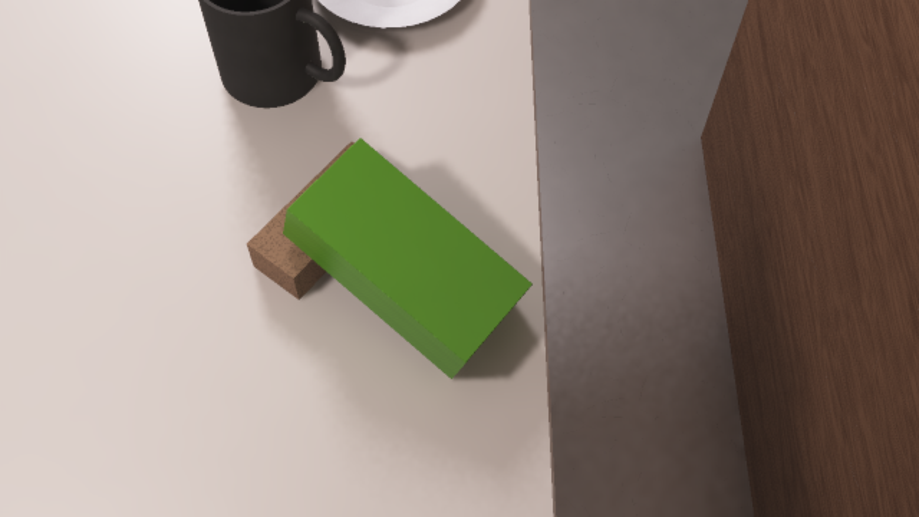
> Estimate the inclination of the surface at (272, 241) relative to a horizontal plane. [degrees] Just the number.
0
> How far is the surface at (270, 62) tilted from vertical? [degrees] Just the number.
0
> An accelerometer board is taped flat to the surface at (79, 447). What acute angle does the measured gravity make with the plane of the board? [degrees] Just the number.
90
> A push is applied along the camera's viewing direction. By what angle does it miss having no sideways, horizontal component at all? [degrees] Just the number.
30
